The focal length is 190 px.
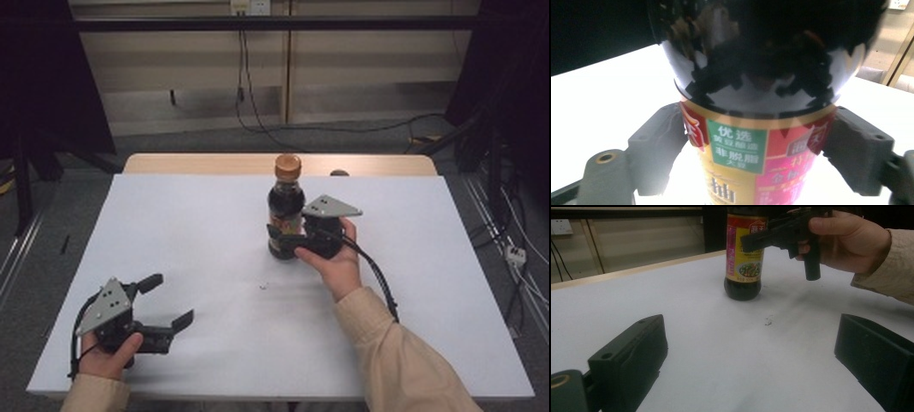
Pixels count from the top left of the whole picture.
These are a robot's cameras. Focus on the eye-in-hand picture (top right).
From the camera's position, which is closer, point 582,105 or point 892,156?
point 892,156

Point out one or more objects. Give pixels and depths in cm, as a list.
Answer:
- label (754, 154): 5.7 cm

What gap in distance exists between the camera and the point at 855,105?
25.3 cm

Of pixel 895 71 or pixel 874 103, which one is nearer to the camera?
pixel 874 103

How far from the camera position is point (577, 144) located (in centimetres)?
21.4

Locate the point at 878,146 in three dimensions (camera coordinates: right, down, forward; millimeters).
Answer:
(50, 15, 65)

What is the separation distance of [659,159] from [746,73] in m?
0.048

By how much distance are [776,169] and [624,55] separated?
0.445 meters

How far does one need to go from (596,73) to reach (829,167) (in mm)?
395

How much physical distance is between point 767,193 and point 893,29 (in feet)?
4.435

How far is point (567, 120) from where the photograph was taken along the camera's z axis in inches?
9.72

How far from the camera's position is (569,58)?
1.256ft

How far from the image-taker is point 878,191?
0.229 ft

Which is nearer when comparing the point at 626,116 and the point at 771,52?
the point at 771,52

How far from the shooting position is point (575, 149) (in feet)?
0.685

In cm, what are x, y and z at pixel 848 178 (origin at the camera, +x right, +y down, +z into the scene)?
(4.7, 3.1, 7.6)

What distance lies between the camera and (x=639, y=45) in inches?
18.64

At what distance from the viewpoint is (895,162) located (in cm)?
6.6
